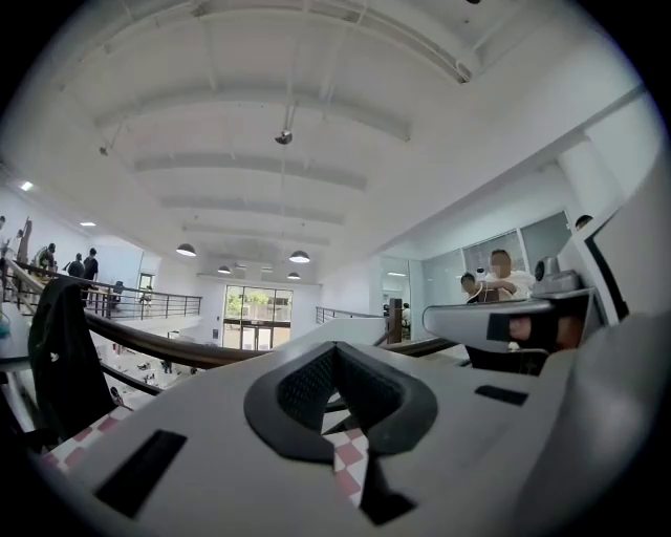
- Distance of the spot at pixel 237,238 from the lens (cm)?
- 498.0 cm
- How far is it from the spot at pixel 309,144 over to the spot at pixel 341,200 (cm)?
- 169.5 cm
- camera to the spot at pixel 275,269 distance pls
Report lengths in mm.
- 6619 mm
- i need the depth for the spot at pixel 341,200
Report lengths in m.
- 3.778 m
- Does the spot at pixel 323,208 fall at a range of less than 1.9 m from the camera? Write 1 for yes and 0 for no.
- 0
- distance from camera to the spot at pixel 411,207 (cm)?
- 201.7 cm
